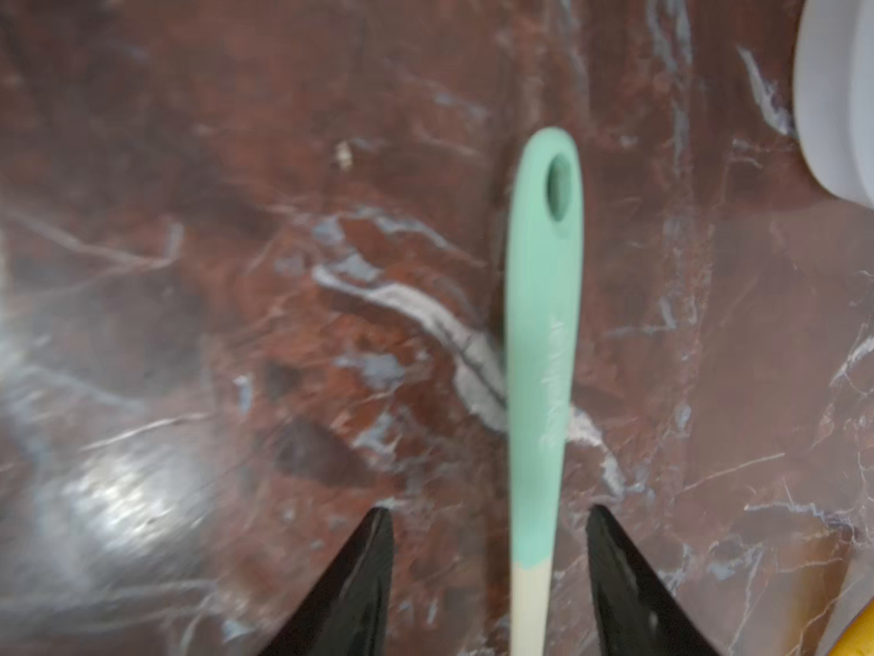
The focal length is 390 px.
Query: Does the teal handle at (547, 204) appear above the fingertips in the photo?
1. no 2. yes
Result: 2
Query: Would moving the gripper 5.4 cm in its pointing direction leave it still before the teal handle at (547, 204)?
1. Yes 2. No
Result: 2
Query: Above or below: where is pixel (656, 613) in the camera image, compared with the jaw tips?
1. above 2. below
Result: 2
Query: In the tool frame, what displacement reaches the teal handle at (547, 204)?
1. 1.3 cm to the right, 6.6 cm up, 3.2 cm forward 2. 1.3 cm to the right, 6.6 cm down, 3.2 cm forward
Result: 1
